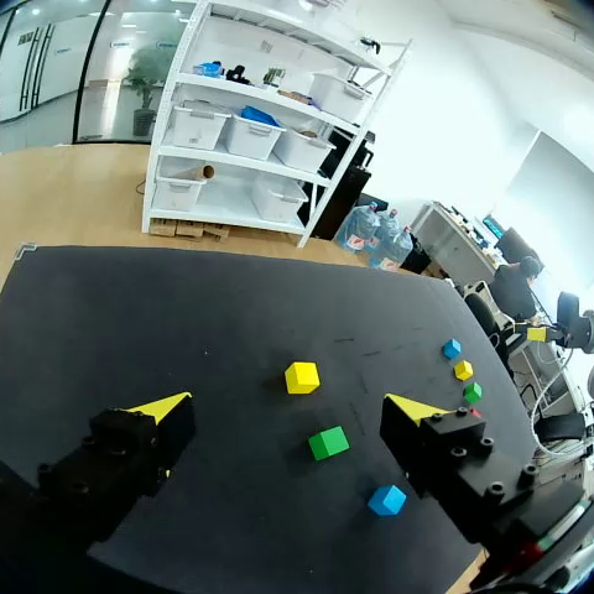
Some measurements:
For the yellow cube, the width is four centimetres.
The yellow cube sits thirty centimetres from the camera.
